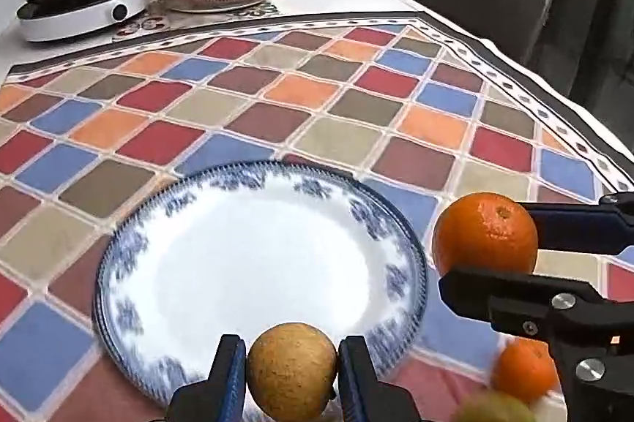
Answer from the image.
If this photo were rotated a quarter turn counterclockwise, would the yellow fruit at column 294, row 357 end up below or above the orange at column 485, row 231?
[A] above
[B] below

B

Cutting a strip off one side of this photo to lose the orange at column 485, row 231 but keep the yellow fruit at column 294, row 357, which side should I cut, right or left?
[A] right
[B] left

A

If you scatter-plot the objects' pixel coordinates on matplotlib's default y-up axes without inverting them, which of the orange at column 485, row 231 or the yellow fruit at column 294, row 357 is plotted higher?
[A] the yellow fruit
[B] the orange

A

